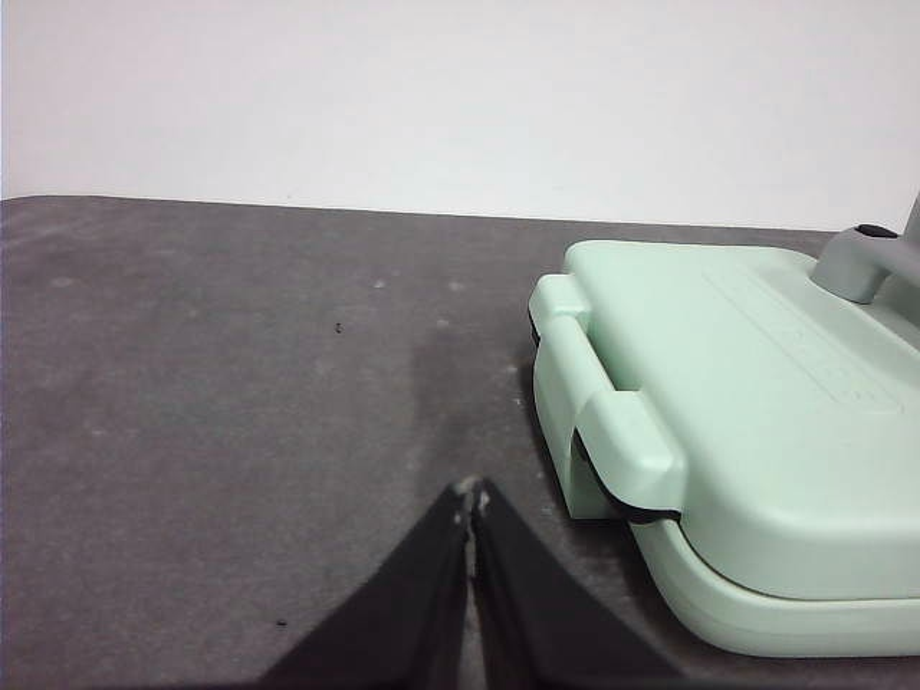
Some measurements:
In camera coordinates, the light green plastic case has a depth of 24 cm.
